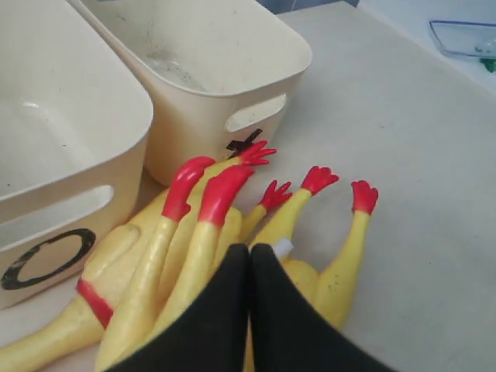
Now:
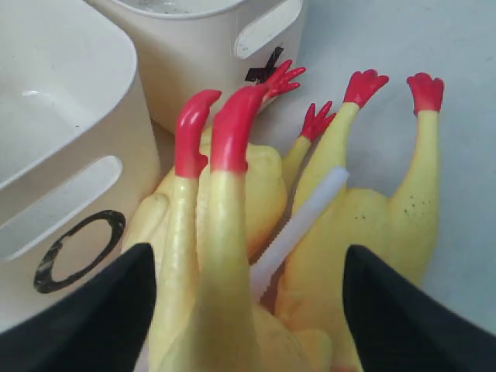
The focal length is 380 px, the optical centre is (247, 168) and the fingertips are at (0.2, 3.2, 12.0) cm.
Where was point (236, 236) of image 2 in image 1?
[205, 273]
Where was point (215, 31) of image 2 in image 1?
[215, 108]
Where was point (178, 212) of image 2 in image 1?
[155, 245]
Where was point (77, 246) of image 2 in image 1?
[50, 254]
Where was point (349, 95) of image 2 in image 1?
[306, 183]
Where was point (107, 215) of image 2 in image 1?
[83, 232]
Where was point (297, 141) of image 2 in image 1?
[255, 208]
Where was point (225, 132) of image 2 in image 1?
[215, 194]
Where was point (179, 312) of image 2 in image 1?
[134, 327]
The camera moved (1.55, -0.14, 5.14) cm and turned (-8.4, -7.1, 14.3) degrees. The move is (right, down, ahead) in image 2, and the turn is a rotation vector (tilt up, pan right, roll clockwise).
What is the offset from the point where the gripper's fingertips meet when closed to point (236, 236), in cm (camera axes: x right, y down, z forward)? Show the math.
In image 1: (205, 273)
Lens distortion: small
Without the rotation = (205, 273) rotated by (8.4, 7.1, -14.3) degrees = (272, 216)
Shift in x = 272 - 236 = 36 px
Pixels from centre = 272 - 247 = 25 px
Depth = (focal length × move right - pixels from centre × move ahead) / shift = (380 × 1.55 - 25 × 5.14) / 36 = (589 - 128.5) / 36 = 460.5 / 36 = 12.8 cm
Right of the camera = (x - centre x) × depth / focal length = (236 - 247) × 12.8 / 380 = -0.4 cm
Down from the camera = (y - centre y) × depth / focal length = (236 - 168) × 12.8 / 380 = 2.3 cm
Offset = (right, down, depth) - fingertips = (-0.4, 2.3, 12.8) - (0.2, 3.2, 12.0) = (-0.6, -0.9, 0.8) cm
If I closed now, would that point be between the fingertips? maybe
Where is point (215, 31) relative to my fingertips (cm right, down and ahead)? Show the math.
In image 1: (215, 108)
Lens distortion: small
Without the rotation = (215, 108) rotated by (8.4, 7.1, -14.3) degrees = (240, 54)
Shift in x = 240 - 215 = 25 px
Pixels from centre = 240 - 247 = -7 px
Depth = (focal length × move right - pixels from centre × move ahead) / shift = (380 × 1.55 - (-7) × 5.14) / 25 = (589 - (-35.98)) / 25 = 624.98 / 25 = 25.0 cm
Right of the camera = (x - centre x) × depth / focal length = (215 - 247) × 25.0 / 380 = -2.1 cm
Down from the camera = (y - centre y) × depth / focal length = (31 - 168) × 25.0 / 380 = -9.0 cm
Offset = (right, down, depth) - fingertips = (-2.1, -9.0, 25.0) - (0.2, 3.2, 12.0) = (-2.3, -12.2, 13.0) cm
If I closed now, would that point be between the fingertips? no
